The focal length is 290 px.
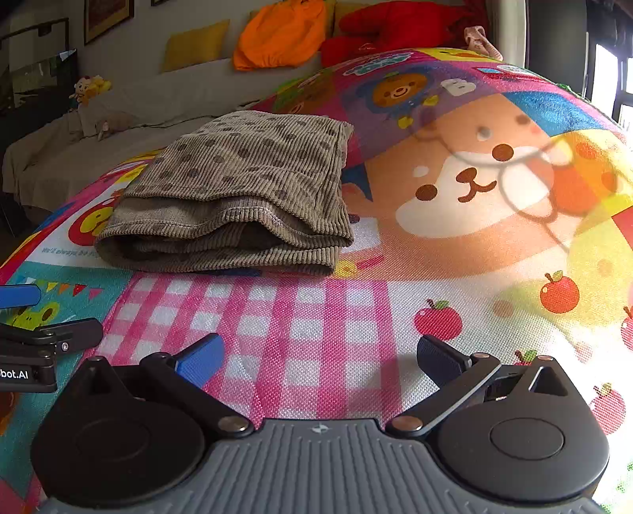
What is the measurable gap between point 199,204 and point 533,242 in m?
0.24

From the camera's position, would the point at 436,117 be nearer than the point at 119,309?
No

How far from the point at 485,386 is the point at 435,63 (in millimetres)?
480

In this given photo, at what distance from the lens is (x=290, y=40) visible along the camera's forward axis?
2.754ft

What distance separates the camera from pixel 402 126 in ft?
1.03

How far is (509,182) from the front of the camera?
202 mm

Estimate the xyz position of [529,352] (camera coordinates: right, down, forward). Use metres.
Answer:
(0.117, 0.048, 0.130)

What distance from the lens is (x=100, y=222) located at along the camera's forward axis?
261mm

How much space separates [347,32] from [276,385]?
1.07 metres

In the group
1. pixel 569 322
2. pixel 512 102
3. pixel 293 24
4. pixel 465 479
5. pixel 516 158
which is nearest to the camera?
pixel 465 479

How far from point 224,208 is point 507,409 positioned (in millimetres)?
186

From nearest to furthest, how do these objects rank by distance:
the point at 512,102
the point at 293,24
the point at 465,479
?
the point at 465,479
the point at 512,102
the point at 293,24

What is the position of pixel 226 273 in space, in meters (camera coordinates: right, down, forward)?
(-0.065, 0.004, 0.198)

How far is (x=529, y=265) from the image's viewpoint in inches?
6.50

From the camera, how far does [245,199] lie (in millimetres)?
189

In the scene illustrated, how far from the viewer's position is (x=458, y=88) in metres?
0.28

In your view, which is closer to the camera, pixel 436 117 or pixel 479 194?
pixel 479 194

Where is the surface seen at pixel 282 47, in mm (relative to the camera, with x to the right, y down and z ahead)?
(-138, -802, 848)

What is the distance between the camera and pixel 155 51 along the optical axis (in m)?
1.13

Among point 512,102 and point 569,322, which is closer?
point 569,322

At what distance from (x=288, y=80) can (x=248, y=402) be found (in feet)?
3.51

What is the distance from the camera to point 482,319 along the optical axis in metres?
0.16

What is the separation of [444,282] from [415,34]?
2.591 ft
